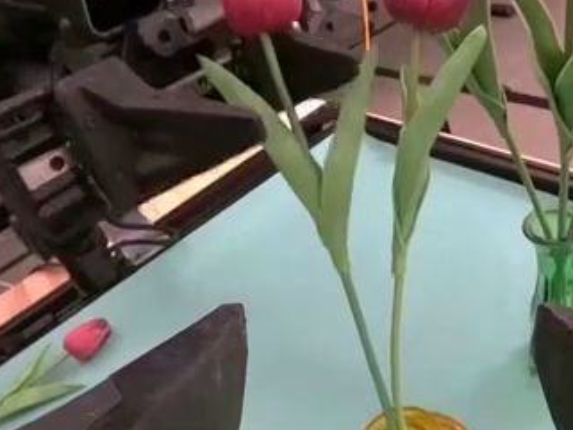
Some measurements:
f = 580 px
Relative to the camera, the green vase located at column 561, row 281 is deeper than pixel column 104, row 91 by 0.11 metres.
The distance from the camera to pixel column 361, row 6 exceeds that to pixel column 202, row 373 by 3.43 metres.
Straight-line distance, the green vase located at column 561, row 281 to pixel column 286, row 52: 0.21 metres.
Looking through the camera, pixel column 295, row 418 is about 0.44 metres away.
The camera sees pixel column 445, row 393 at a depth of 0.41 metres.
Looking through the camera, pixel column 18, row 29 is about 0.30 metres away.
